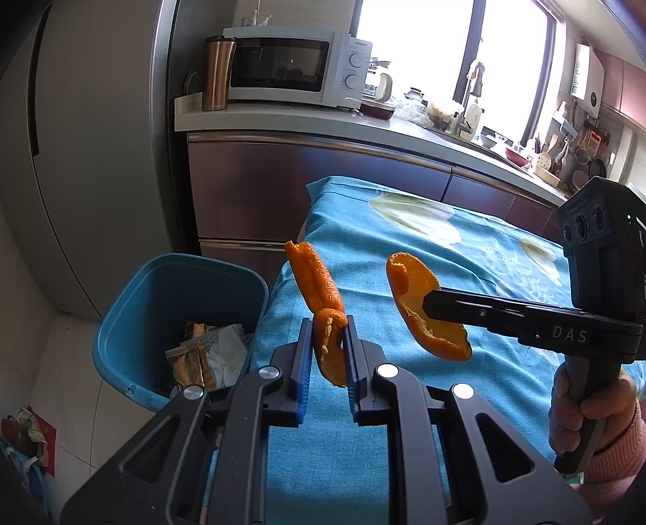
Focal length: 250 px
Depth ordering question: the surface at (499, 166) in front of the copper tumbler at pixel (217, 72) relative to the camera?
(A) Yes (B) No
(B) No
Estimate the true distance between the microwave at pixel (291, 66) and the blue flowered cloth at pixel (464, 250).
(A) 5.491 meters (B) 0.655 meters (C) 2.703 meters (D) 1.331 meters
(B) 0.655 meters
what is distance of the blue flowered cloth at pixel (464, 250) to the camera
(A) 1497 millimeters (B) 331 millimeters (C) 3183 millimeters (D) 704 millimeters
(B) 331 millimeters
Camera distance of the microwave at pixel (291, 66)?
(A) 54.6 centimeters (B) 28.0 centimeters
(A) 54.6 centimeters
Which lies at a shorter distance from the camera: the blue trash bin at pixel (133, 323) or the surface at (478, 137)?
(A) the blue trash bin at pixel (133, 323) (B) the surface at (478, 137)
(A) the blue trash bin at pixel (133, 323)
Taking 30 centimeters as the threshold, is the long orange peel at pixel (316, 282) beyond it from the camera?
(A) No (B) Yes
(A) No
